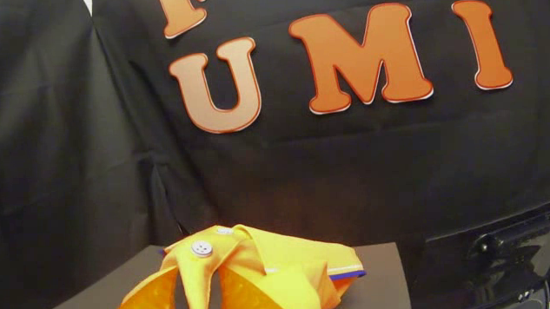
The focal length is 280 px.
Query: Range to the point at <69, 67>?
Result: Approximately 853 mm.
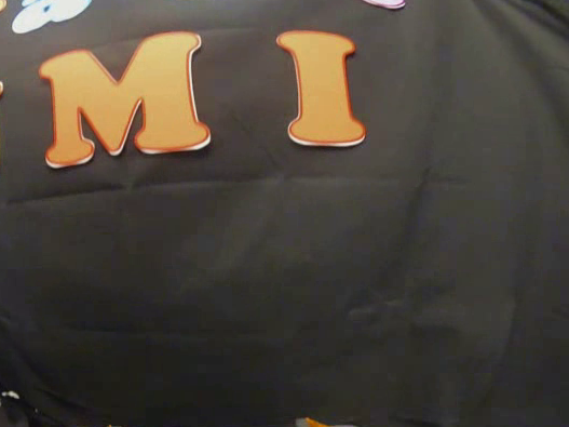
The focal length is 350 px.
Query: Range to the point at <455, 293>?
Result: Approximately 784 mm.
